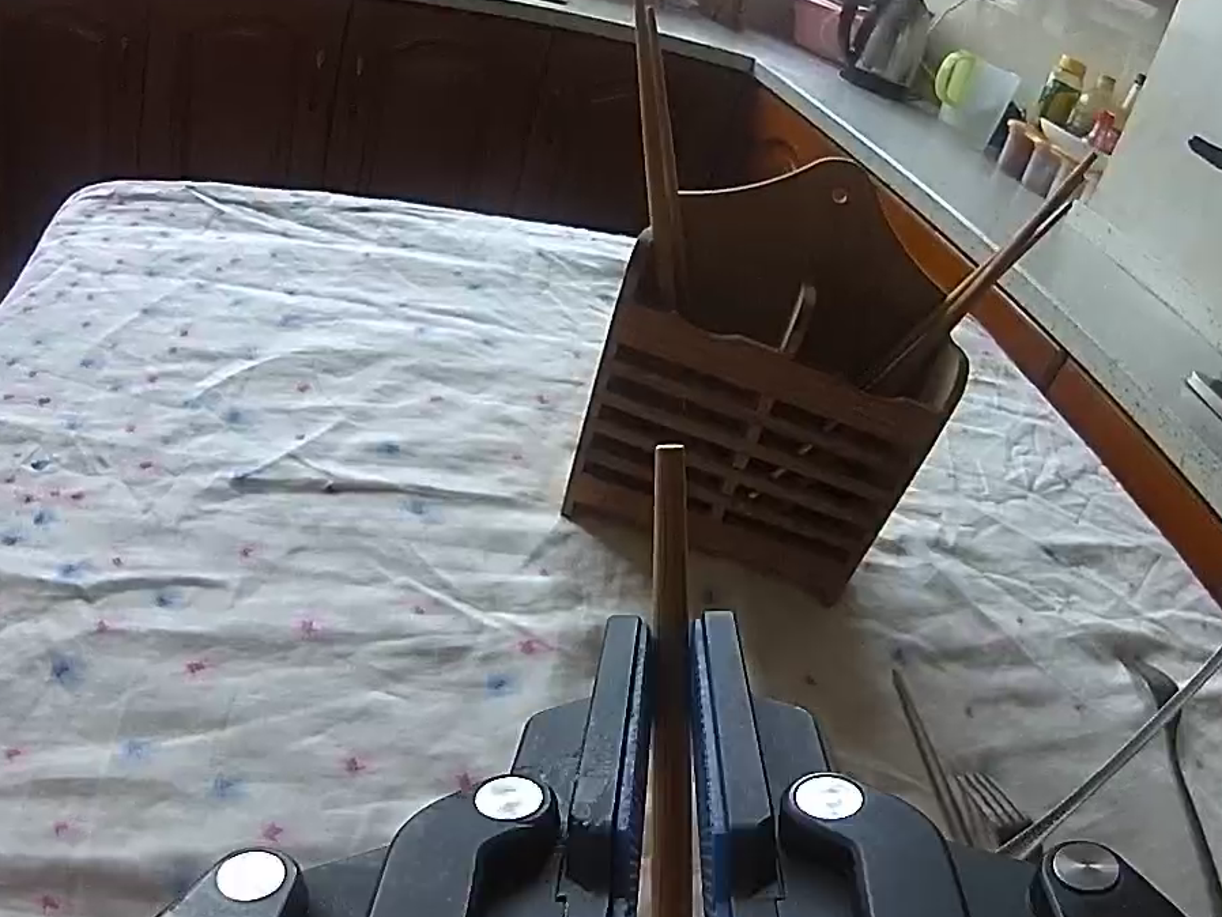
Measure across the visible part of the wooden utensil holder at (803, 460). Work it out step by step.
True size ≈ 14.3 cm
Edges: (597, 370), (908, 483)
Size in the image = √((908 − 597)² + (483 − 370)²) = 331 px
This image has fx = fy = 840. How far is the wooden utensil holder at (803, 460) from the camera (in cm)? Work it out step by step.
Distance = focal length × true size / size in the image = 840 × 14.3 / 331 = 36.3 cm
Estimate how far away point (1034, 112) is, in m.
1.432
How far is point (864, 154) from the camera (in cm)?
108.2
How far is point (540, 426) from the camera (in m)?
0.442
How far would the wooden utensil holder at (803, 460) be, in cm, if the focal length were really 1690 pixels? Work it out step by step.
Distance = focal length × true size / size in the image = 1690 × 14.3 / 331 = 73.0 cm
